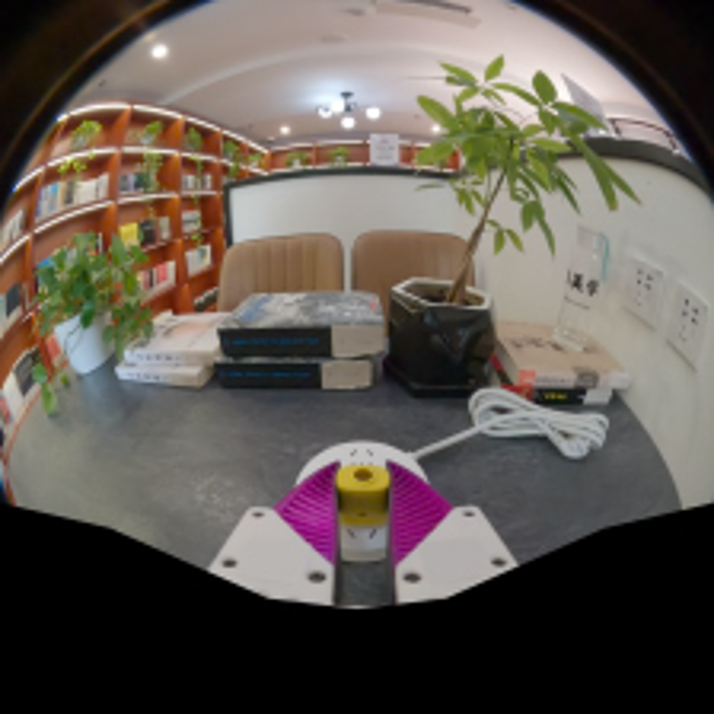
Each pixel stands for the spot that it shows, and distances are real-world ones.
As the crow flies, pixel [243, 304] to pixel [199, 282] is 290.4 cm.
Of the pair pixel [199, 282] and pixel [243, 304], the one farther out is pixel [199, 282].
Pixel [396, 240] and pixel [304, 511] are 84.0 cm apart.
